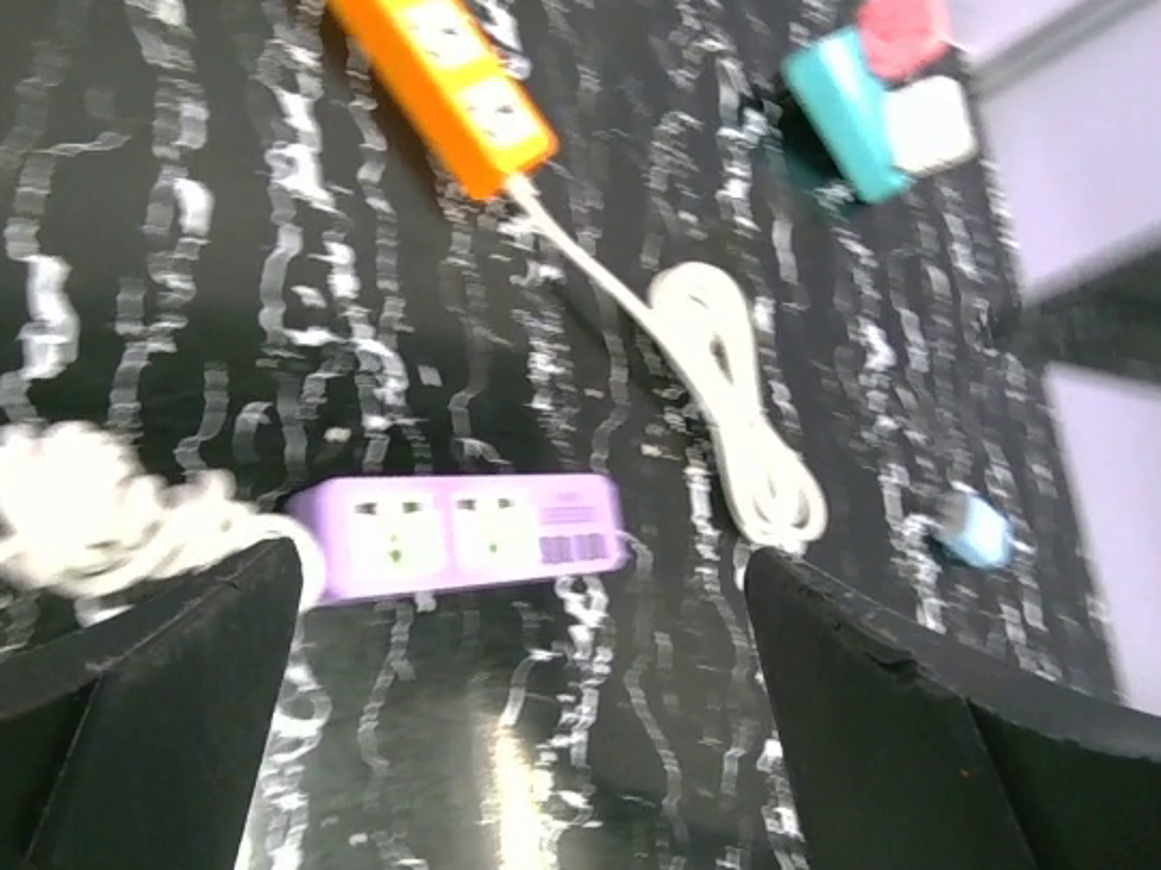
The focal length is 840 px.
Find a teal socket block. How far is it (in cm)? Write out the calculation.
Position in the image: (828, 76)
Edge pixels: (814, 44), (894, 197)
Size in the image = sqrt((894 - 814)^2 + (197 - 44)^2) = 173 px
Real size: about 13.7 cm
Distance from the camera = focal length * real size / size in the image = 840 * 13.7 / 173 = 66.5 cm
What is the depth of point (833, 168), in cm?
66.3
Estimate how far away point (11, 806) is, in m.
0.066
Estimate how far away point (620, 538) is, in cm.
46.3
